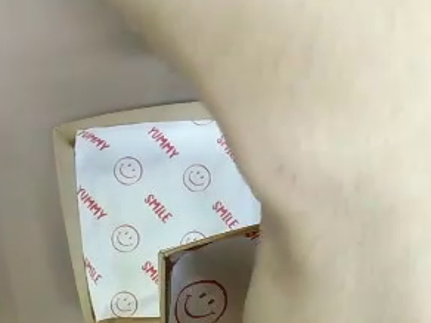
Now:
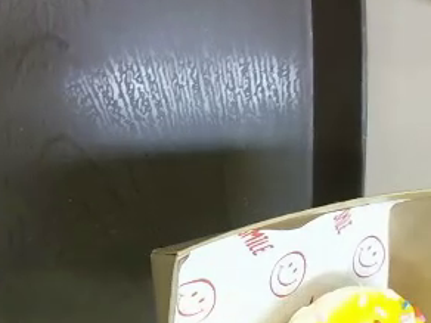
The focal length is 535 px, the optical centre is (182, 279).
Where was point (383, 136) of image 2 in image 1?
out of view
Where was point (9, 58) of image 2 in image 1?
out of view
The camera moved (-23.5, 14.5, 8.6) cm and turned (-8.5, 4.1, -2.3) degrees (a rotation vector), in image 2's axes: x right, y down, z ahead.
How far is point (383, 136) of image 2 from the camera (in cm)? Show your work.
Same point in image 1: out of view, so can't triangulate
Depth by eye ~ 29.4 cm
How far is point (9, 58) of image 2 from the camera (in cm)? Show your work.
Same point in image 1: out of view, so can't triangulate
Depth by eye ~ 23.4 cm
